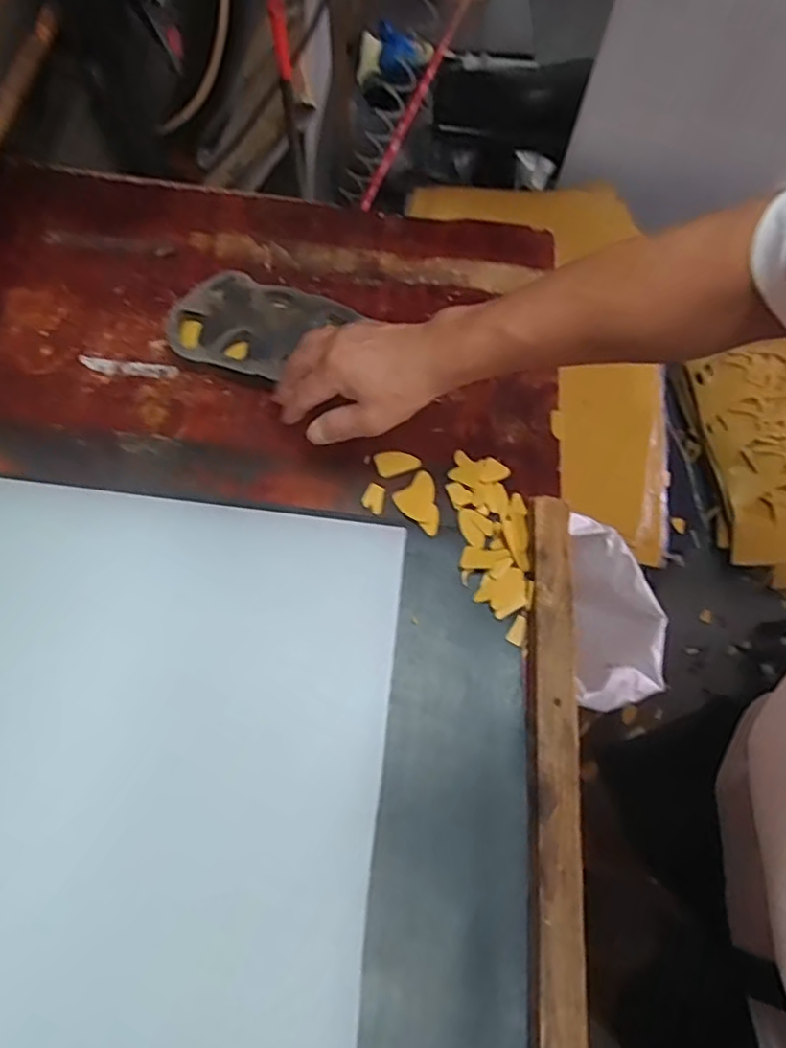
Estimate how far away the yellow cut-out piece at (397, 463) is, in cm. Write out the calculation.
Endpoints: (376, 471), (420, 460)
True size ~ 4.2 cm
Size in the image = sqrt((420 - 376)**2 + (471 - 460)**2) = 45 px
Focal length ~ 620 px
Depth = focal length * true size / size in the image = 620 * 4.2 / 45 = 57.9 cm
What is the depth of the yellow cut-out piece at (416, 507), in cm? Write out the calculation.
Endpoints: (395, 492), (435, 536)
True size ~ 5.3 cm
Size in the image = sqrt((435 - 395)**2 + (536 - 492)**2) = 59 px
Depth = focal length * true size / size in the image = 620 * 5.3 / 59 = 55.7 cm
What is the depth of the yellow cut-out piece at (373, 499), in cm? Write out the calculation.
Endpoints: (383, 487), (370, 513)
True size ~ 2.7 cm
Size in the image = sqrt((383 - 370)**2 + (513 - 487)**2) = 29 px
Depth = focal length * true size / size in the image = 620 * 2.7 / 29 = 57.7 cm
